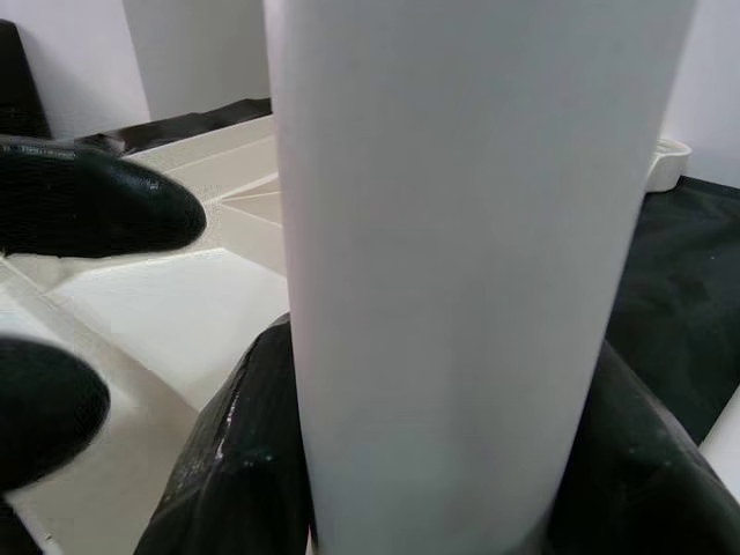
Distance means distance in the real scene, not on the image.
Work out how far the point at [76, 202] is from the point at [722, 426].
25.1 cm
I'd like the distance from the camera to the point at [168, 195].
10.4 cm
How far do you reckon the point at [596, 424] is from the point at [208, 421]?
5.0 cm
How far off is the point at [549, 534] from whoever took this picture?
6.4 cm
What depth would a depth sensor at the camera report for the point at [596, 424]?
5.8 cm
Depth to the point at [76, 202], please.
10.1 cm
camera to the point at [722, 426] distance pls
20.1 cm
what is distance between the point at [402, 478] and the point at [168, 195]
8.1 cm
